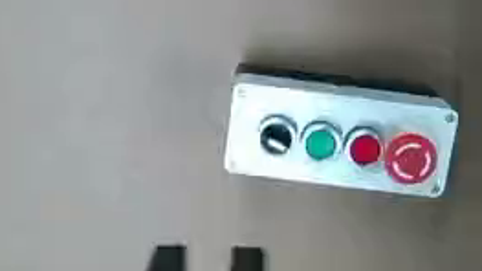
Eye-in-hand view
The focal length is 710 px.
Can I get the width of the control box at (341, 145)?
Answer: Approximately 7.6cm.
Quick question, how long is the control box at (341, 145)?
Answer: My estimate is 17.2cm.
